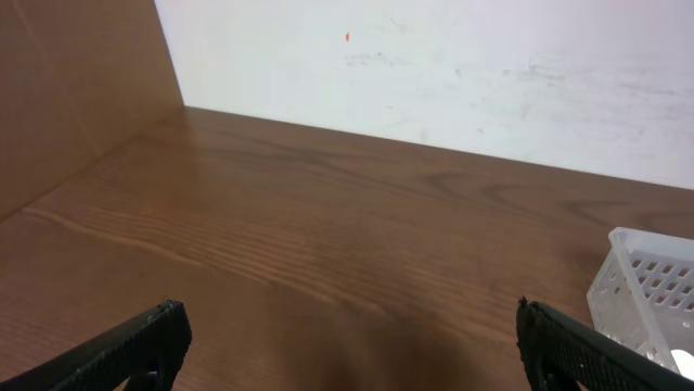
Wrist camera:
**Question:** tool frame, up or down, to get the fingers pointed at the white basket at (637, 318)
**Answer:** You'd move down.

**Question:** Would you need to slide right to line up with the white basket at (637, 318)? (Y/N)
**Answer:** Y

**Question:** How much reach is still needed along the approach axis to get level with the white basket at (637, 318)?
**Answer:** About 5.4 in along the axis.

